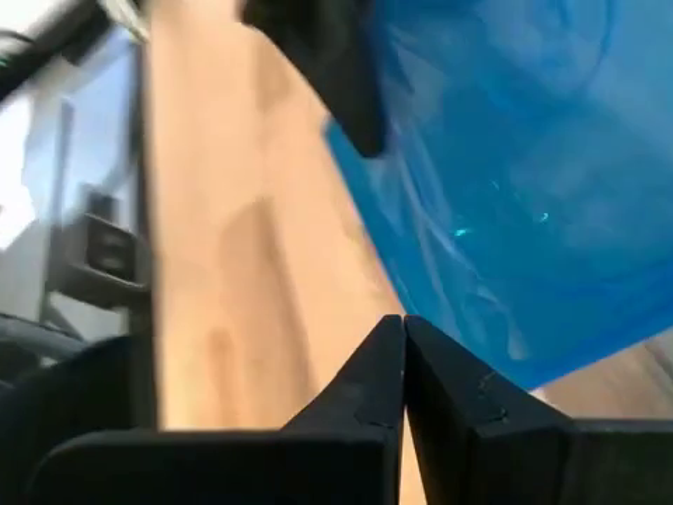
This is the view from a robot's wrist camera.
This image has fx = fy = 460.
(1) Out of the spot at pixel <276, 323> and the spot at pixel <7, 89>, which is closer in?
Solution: the spot at pixel <276, 323>
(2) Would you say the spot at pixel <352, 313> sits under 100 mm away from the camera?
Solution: no
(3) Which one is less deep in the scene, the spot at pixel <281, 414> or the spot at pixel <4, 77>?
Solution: the spot at pixel <281, 414>
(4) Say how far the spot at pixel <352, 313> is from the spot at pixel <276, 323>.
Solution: around 44 mm
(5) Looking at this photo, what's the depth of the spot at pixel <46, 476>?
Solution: around 36 mm
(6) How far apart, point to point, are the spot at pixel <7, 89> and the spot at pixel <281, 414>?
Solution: around 659 mm
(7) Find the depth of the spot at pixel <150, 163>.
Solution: around 373 mm
